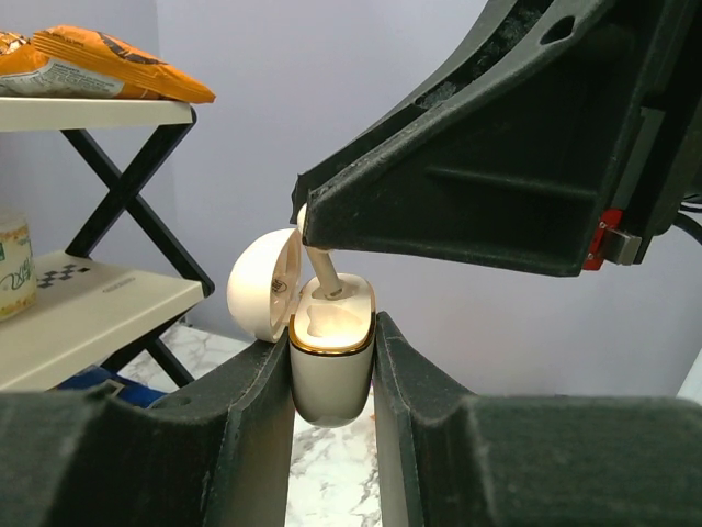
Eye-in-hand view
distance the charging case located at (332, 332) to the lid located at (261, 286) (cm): 2
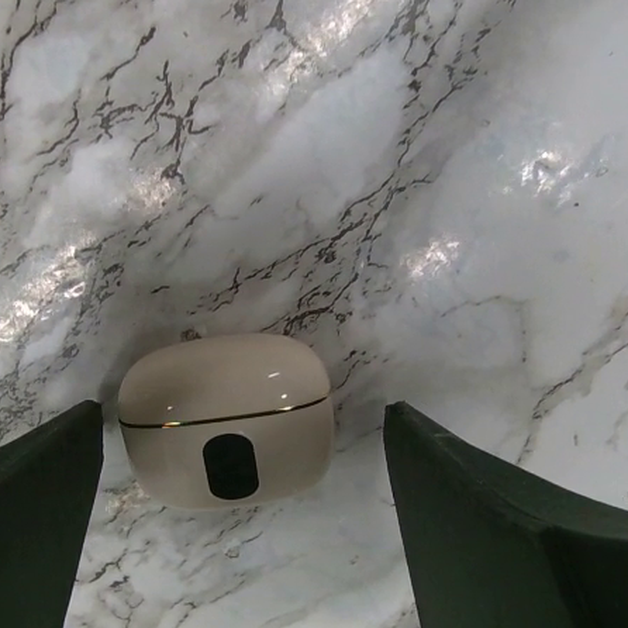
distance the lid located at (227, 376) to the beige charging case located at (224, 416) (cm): 1
